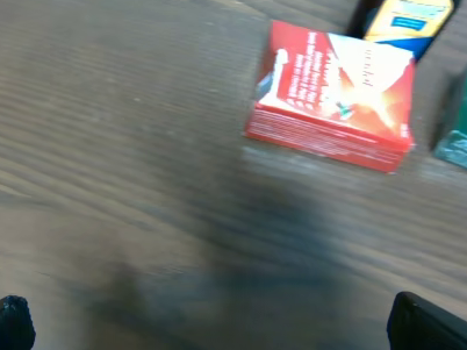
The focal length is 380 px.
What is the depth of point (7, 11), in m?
0.27
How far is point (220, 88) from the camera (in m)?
0.24
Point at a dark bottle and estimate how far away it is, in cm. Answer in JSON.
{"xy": [409, 1], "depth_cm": 20.1}
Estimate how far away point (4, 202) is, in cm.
19.8
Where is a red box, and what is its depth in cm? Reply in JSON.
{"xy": [331, 111], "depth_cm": 19.7}
